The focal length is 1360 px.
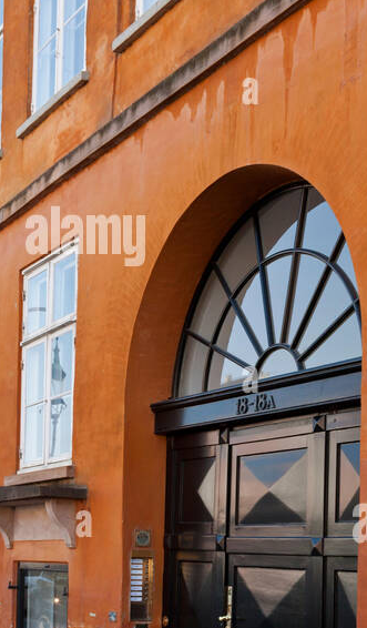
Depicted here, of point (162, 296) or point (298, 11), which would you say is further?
point (162, 296)

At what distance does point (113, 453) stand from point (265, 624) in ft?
7.42

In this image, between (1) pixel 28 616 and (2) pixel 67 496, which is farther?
(1) pixel 28 616

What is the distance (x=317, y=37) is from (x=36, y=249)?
542 cm

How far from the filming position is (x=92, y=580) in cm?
1082

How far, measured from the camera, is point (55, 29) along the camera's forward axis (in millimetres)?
12936

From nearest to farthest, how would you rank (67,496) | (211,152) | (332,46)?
(332,46) → (211,152) → (67,496)

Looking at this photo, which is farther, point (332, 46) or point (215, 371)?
point (215, 371)

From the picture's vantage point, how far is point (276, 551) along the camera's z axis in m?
8.66

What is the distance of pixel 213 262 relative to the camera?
33.3 feet

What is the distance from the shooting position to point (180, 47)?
32.3 feet

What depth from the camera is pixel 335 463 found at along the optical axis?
26.6 ft

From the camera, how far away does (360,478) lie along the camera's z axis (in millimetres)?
7303

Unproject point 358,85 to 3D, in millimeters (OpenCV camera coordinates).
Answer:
(955, -1247, 7504)

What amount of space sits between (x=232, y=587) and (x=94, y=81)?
4552mm

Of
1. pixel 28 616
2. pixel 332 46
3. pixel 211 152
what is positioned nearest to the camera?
pixel 332 46

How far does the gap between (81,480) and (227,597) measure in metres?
2.27

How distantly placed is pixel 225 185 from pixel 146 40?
181cm

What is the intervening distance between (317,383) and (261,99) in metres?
1.82

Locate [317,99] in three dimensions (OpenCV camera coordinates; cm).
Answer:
(77, -124, 792)

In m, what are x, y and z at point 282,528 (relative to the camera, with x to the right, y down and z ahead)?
(0.62, 1.35, 8.68)

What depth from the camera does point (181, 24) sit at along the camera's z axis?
9.85m

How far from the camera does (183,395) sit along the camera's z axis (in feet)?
34.0
